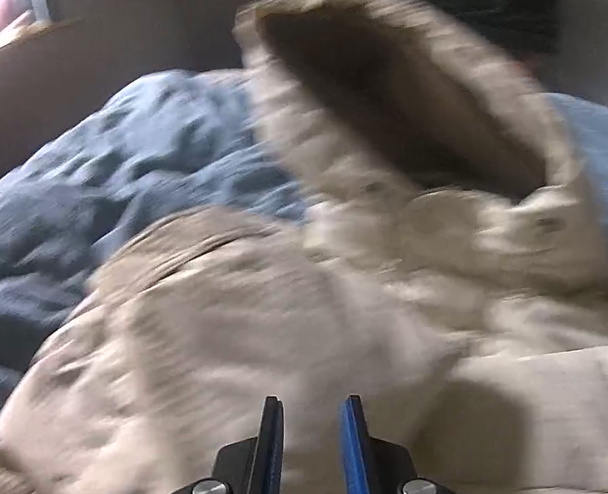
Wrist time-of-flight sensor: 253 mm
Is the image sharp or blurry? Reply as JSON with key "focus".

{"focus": "blurry"}

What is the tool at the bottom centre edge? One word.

Gripper

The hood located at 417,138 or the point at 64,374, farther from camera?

hood located at 417,138

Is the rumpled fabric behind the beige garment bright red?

No, the rumpled fabric behind it is blue-grey.

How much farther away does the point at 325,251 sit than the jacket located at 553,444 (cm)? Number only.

18.4

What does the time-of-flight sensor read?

The time-of-flight sensor reads 253 mm.

